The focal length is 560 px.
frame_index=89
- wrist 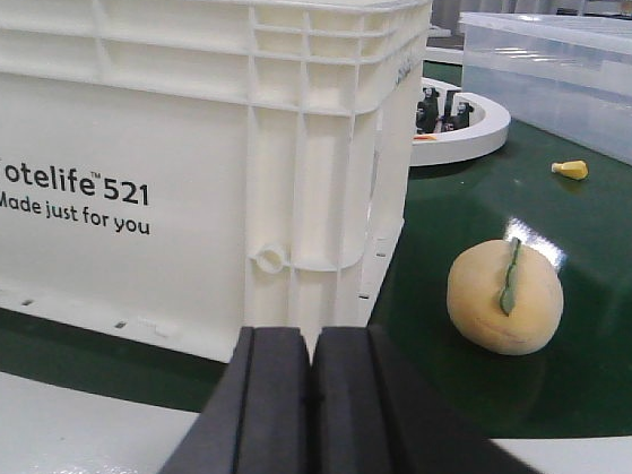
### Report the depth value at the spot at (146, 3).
290 millimetres

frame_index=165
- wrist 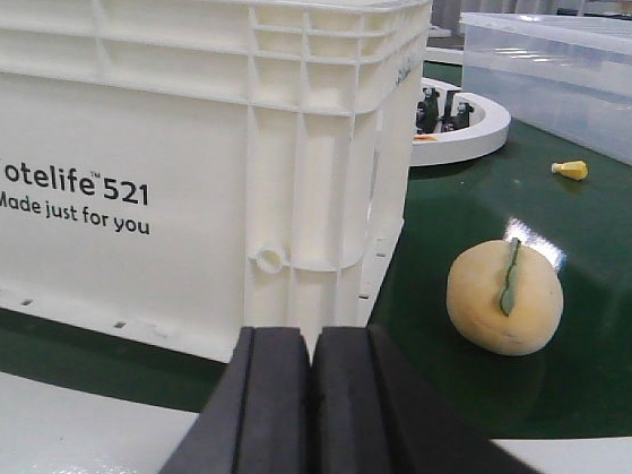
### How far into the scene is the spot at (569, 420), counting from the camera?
345 millimetres

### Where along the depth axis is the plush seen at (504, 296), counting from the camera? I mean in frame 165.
367 millimetres

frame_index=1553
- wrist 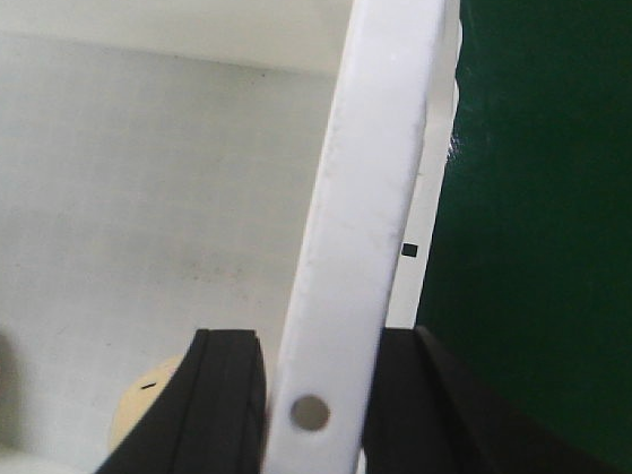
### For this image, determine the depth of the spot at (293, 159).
344 millimetres

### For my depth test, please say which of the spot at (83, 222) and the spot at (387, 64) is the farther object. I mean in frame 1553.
The spot at (83, 222)

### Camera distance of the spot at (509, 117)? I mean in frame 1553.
377 millimetres

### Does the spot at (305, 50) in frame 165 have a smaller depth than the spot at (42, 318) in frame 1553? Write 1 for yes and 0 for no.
1

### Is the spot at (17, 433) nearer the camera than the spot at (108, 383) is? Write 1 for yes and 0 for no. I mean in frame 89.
1

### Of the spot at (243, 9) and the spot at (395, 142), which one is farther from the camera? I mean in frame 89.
The spot at (395, 142)

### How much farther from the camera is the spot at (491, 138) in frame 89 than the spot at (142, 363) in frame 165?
467 millimetres

